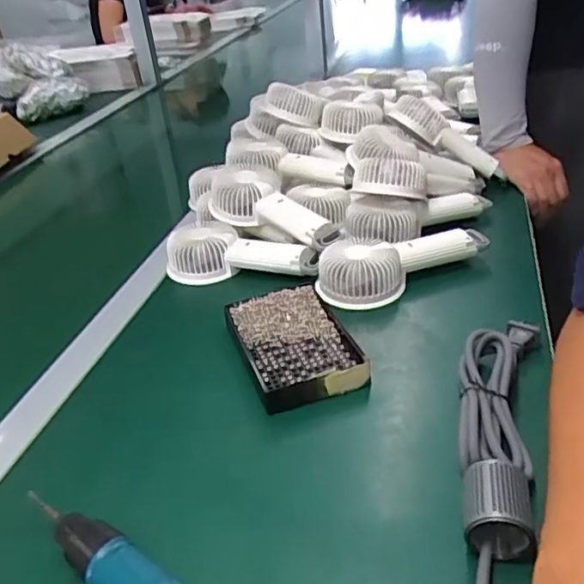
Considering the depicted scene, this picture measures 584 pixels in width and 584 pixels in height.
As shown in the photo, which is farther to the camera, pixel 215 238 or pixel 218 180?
pixel 218 180

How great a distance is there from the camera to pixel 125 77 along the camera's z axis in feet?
4.40

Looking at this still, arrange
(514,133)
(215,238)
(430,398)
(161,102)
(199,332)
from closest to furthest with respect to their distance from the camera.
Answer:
1. (430,398)
2. (199,332)
3. (215,238)
4. (514,133)
5. (161,102)

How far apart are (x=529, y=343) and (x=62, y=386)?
407 mm

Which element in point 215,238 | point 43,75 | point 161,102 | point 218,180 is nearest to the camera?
point 215,238

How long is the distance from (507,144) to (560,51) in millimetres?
144

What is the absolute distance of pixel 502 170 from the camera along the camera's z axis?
0.76 meters

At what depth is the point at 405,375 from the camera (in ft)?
1.64

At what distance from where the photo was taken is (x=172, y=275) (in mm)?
657

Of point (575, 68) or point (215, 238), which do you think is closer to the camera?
point (215, 238)

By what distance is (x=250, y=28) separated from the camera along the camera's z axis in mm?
1958

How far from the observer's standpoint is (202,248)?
2.113 feet

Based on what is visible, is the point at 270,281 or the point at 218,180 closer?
the point at 270,281

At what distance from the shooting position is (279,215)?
0.66 m

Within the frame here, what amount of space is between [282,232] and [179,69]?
1.10 meters

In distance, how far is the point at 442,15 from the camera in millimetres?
2344

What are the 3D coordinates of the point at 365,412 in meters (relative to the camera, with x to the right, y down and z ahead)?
(0.060, 0.098, 0.487)

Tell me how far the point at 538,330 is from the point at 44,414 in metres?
0.42

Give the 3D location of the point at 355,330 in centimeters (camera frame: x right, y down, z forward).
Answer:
(5.9, 3.6, 56.1)

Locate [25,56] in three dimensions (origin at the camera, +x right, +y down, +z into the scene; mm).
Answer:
(-537, -475, 1207)

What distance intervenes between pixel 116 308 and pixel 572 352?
445 mm

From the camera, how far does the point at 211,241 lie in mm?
653

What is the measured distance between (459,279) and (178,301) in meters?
0.30
